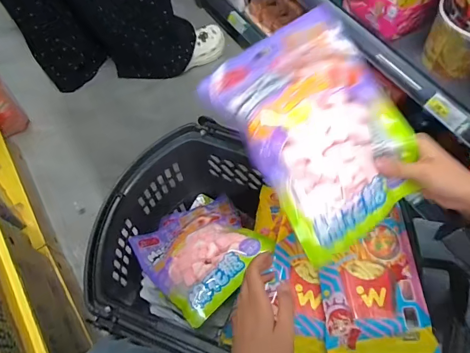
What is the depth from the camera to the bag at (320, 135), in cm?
40.5
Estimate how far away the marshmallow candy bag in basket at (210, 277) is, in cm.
64.7
